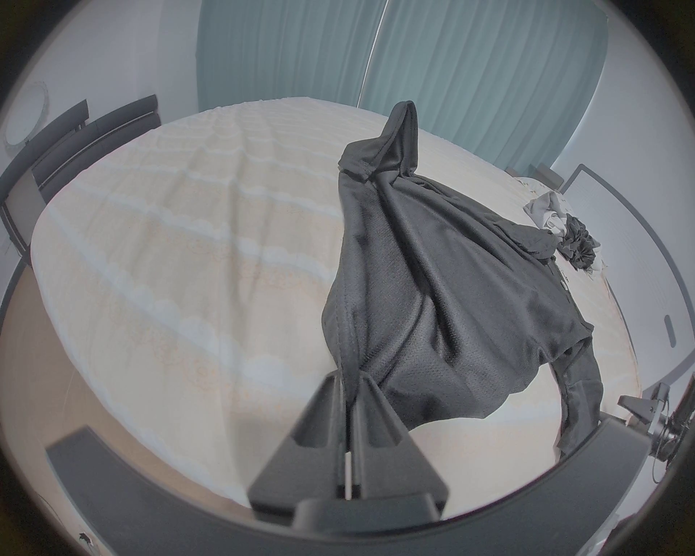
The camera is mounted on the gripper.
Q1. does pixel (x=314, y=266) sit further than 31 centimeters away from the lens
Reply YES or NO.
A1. NO

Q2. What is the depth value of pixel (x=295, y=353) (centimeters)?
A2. Depth: 9.7 centimeters.

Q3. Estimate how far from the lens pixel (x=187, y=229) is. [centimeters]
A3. 13.0 centimeters from the camera.

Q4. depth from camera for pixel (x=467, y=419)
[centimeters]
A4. 8.9 centimeters.

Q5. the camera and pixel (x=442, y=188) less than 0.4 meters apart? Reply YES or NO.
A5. YES

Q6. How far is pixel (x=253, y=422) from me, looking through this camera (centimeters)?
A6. 7.3 centimeters from the camera.

